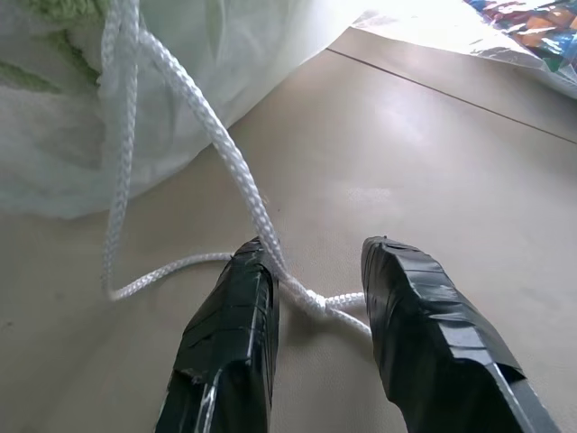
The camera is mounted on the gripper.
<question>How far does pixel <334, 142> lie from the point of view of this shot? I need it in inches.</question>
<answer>7 inches.</answer>
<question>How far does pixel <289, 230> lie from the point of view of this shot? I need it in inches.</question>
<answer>5 inches.</answer>
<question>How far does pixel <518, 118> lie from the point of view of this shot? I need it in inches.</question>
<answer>8 inches.</answer>
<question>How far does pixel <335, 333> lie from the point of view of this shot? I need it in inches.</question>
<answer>4 inches.</answer>
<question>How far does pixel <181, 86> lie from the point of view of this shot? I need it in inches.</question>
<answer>3 inches.</answer>
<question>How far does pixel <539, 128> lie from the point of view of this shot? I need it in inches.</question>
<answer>7 inches.</answer>
